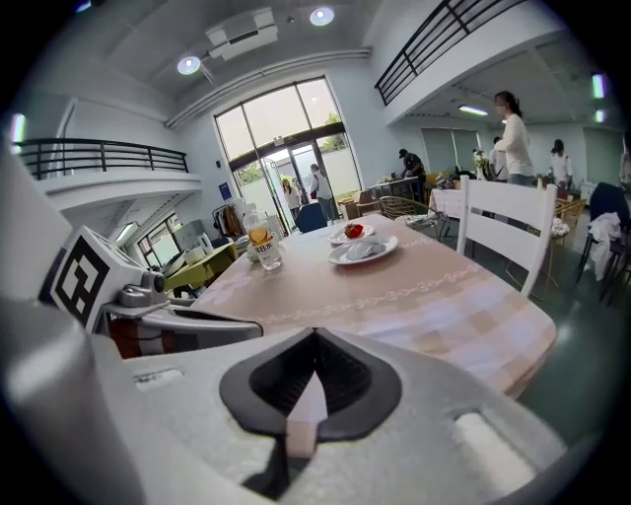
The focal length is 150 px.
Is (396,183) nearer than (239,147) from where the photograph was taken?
Yes

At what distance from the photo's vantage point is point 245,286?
0.37 meters

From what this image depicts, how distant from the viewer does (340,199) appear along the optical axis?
4.12 meters

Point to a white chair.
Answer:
(508, 237)

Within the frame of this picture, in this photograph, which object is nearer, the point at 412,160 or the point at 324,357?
the point at 324,357

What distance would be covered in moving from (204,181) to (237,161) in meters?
1.12

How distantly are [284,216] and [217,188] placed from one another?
210.5 centimetres

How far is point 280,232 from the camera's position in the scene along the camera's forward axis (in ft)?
12.38

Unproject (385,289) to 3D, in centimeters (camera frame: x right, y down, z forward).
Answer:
(10.6, 5.8, 21.7)

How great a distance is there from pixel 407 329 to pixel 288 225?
4142 mm

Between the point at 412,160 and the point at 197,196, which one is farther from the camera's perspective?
the point at 197,196

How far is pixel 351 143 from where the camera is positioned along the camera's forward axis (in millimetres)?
3391

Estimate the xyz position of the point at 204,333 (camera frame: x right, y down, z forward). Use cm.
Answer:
(-8.1, 5.9, 8.5)

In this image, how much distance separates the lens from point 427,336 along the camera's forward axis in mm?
126

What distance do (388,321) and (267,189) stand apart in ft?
14.42

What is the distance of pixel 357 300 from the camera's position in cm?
21.7

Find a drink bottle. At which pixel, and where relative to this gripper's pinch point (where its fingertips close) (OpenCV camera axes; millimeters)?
[263,243], offset (-137, -78, 283)

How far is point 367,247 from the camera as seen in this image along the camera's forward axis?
323mm

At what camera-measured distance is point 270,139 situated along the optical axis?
3.41 m
